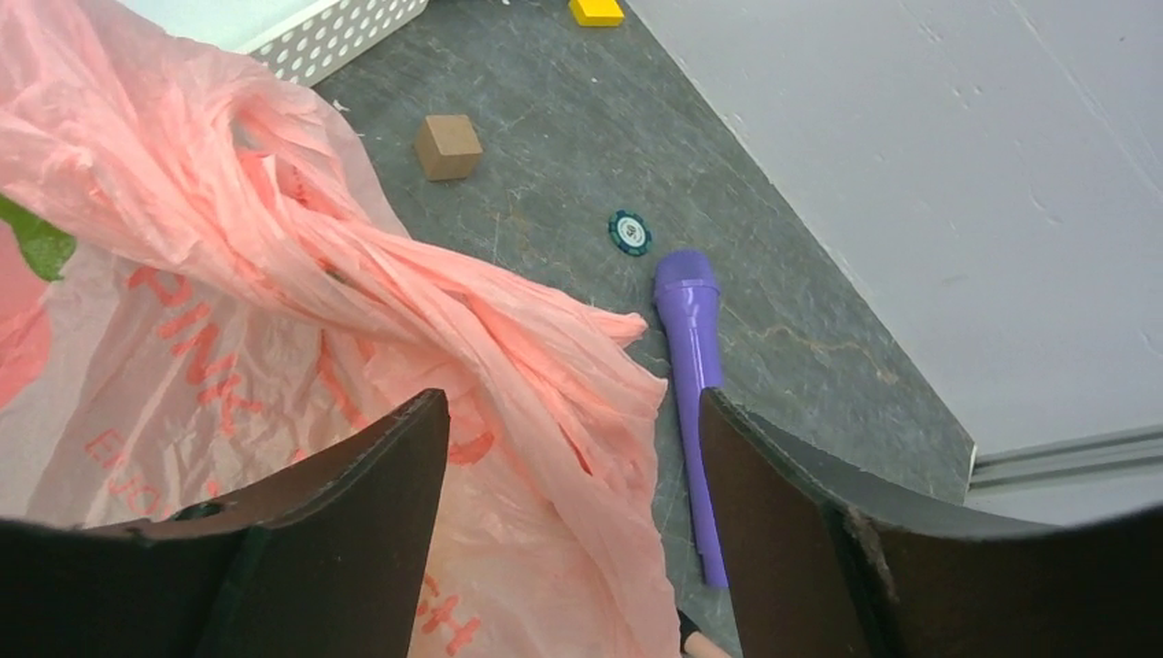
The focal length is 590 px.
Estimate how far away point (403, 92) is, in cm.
40.8
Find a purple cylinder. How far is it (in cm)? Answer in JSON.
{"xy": [691, 370], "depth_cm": 41.4}
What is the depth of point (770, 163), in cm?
60.1
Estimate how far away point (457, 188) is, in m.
0.402
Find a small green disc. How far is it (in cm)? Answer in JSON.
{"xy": [630, 232], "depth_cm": 46.9}
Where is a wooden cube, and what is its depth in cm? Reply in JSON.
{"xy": [449, 145], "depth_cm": 37.4}
